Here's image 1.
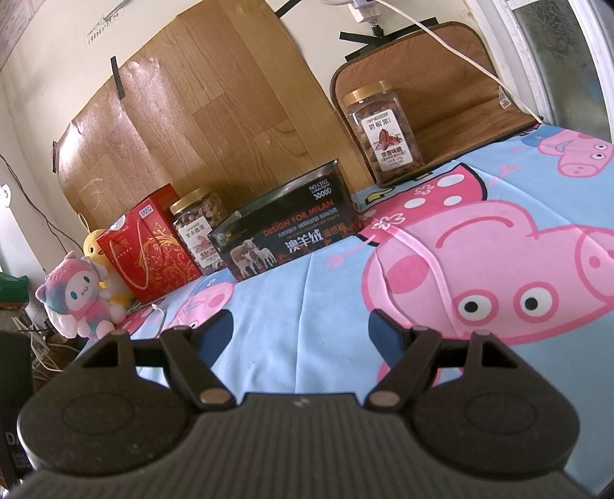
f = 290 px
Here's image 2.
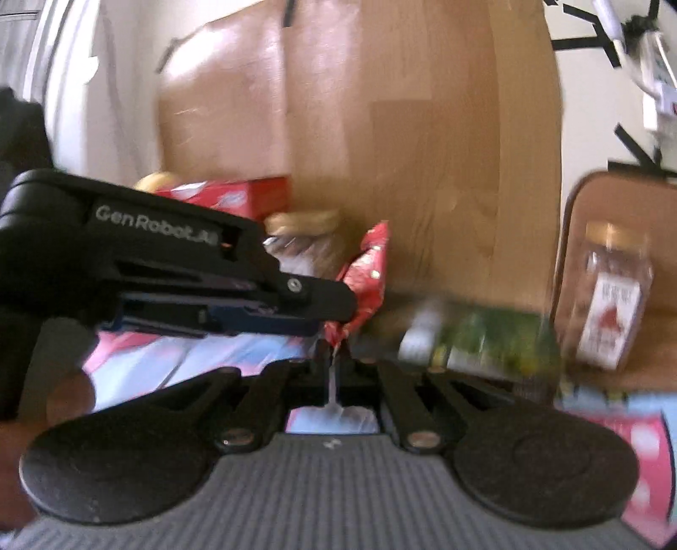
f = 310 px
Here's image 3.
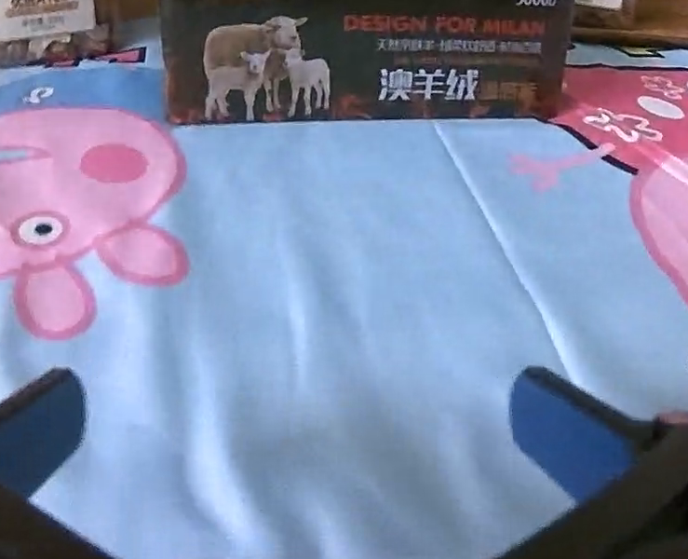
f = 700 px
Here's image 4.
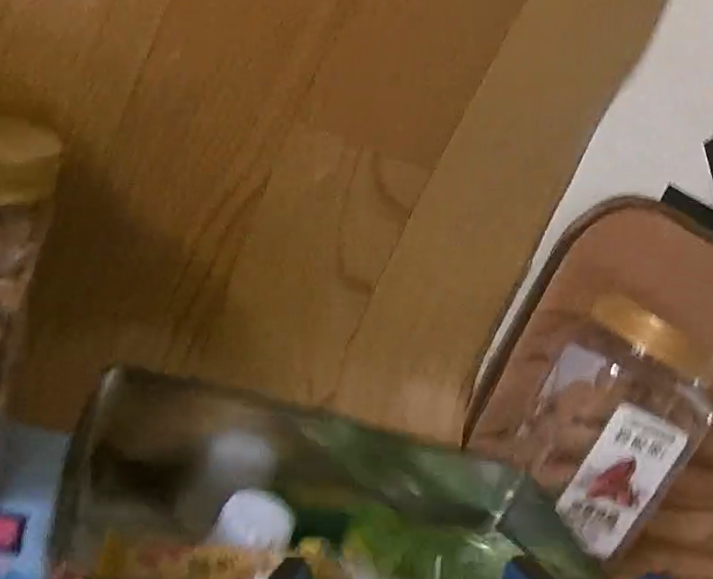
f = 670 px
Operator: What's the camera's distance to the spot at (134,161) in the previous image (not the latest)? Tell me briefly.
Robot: Estimated at 28.2 cm.
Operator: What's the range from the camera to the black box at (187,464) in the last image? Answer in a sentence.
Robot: I'd say 25.6 cm.
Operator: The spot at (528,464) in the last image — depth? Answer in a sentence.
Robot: It's roughly 37.5 cm from the lens.
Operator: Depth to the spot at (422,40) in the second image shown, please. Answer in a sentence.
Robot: I'd estimate 31.7 cm.
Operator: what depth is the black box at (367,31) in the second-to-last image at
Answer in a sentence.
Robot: The depth is 29.2 cm.
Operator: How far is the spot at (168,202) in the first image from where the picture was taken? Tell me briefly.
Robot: Maybe 52.3 cm.
